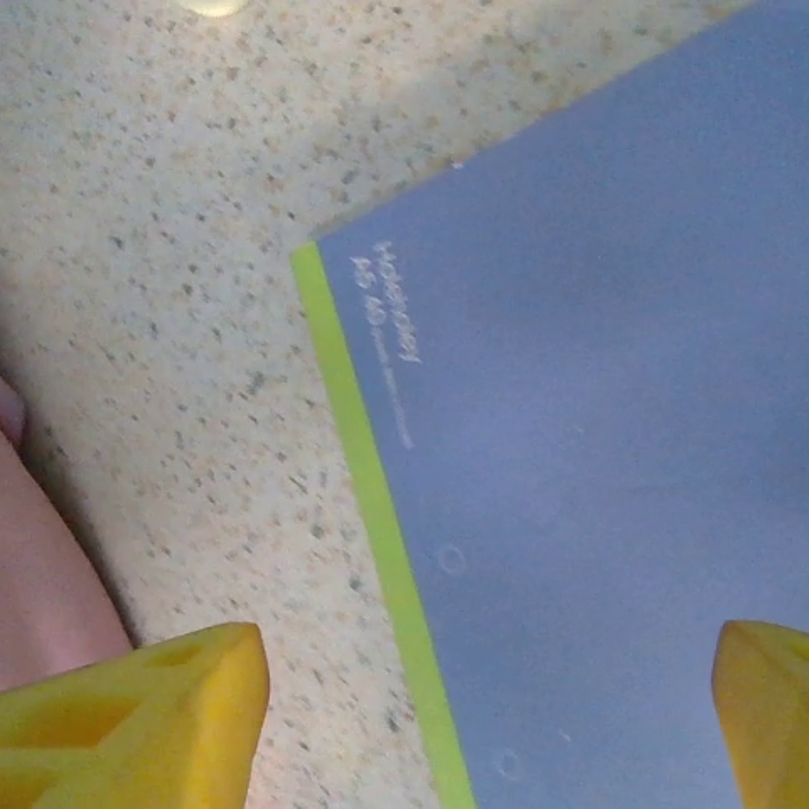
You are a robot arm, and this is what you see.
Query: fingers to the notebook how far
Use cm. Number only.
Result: 6.4
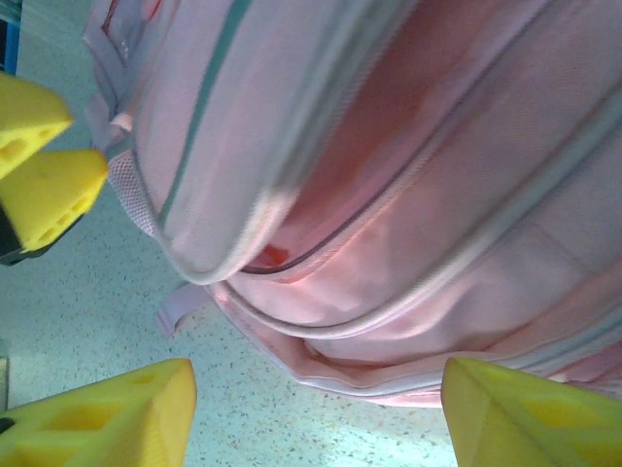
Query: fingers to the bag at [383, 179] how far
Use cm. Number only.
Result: 7.4
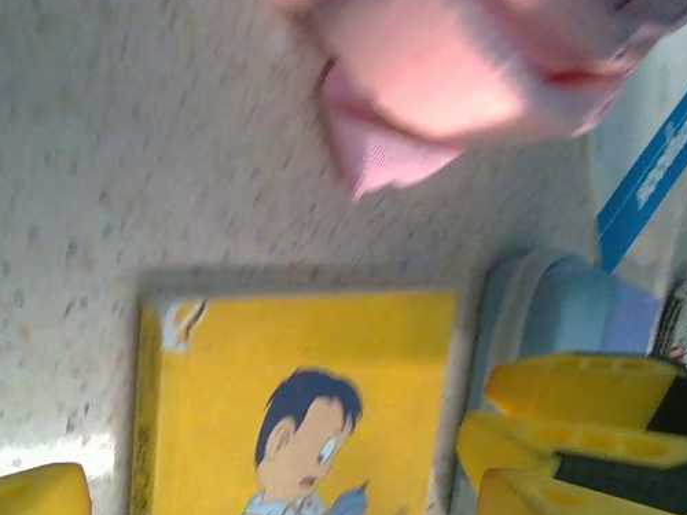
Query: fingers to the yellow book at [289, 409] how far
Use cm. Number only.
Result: 9.6
